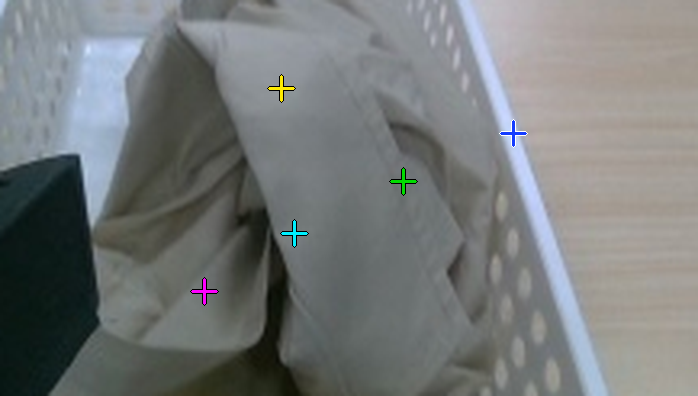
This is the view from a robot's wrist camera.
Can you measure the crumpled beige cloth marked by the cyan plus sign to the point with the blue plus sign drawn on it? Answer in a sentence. The crumpled beige cloth marked by the cyan plus sign and the point with the blue plus sign drawn on it sit about 9.7 cm from each other.
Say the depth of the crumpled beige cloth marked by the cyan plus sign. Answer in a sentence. In this image, the depth of the crumpled beige cloth marked by the cyan plus sign is roughly 15.8 cm.
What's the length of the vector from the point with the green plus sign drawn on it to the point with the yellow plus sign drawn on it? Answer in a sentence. As the crow flies, the point with the green plus sign drawn on it to the point with the yellow plus sign drawn on it is 4.3 cm.
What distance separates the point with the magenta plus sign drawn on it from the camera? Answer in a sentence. The point with the magenta plus sign drawn on it lies at roughly 17.3 cm from the camera.
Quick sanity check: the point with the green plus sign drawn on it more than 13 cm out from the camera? yes
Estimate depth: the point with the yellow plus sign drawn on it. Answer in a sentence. The camera sees the point with the yellow plus sign drawn on it at a depth of 16.2 cm.
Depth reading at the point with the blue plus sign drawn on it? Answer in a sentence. The point with the blue plus sign drawn on it is at a depth of 22.4 cm.
